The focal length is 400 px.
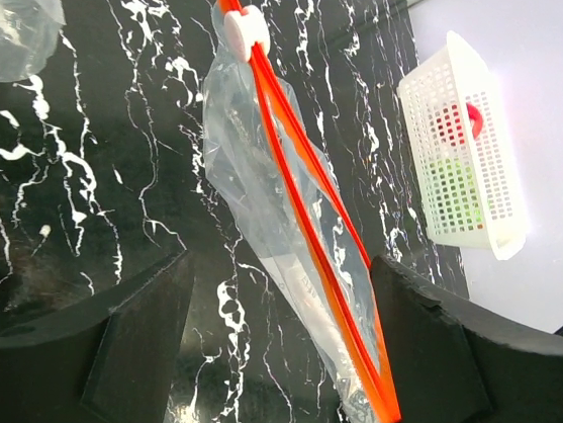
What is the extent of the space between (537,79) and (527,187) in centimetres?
19.6

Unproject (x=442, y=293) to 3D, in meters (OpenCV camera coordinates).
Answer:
(0.044, 0.023, 0.106)

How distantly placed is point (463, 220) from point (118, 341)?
1.936ft

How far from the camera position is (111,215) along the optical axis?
0.865 feet

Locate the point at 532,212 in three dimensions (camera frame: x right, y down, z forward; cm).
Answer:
(46.4, 0.1, 71.6)

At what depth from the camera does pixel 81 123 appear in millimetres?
260

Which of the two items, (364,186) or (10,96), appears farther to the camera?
(364,186)

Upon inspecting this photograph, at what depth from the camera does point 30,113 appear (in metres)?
0.238

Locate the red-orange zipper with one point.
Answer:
[294,191]

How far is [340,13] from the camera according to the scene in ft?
1.834

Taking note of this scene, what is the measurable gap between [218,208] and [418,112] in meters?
0.438

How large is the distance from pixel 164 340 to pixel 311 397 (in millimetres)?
299

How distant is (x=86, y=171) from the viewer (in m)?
0.257

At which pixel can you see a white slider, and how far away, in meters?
[246, 27], 0.130 meters

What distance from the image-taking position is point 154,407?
4.27 inches

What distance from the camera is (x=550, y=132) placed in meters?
0.692

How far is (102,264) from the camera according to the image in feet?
0.830

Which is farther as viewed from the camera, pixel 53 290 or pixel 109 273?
pixel 109 273

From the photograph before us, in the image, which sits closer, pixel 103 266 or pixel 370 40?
pixel 103 266
